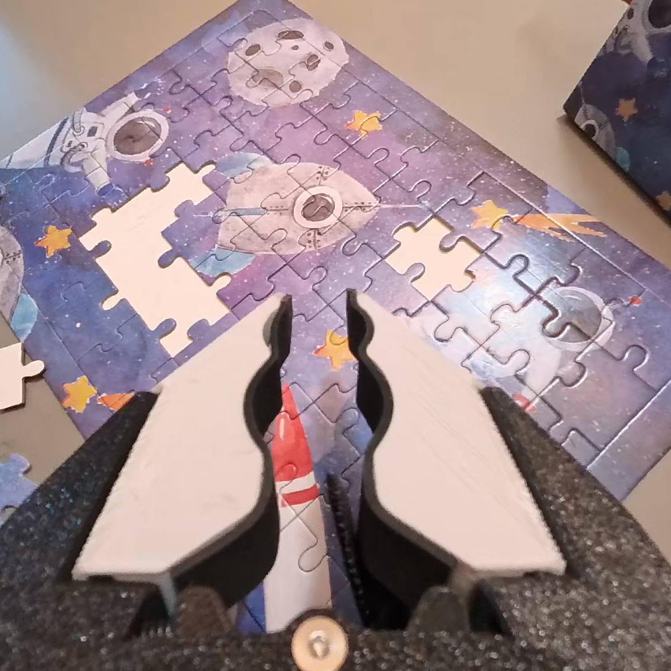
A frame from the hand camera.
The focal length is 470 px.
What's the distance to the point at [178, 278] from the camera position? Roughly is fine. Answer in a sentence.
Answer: Seen from the camera, the point at [178, 278] lies at a depth of 21 cm.
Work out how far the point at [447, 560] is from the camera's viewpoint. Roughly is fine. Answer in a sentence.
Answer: Measured from the camera, the point at [447, 560] is 6 cm away.
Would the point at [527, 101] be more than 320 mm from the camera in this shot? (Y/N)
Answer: N.
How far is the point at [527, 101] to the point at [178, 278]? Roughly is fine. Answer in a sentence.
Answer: The straight-line distance between the point at [527, 101] and the point at [178, 278] is 18 cm.
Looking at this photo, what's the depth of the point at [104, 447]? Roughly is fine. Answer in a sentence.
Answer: In this image, the depth of the point at [104, 447] is roughly 8 cm.
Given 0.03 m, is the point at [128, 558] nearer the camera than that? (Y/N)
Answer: N.
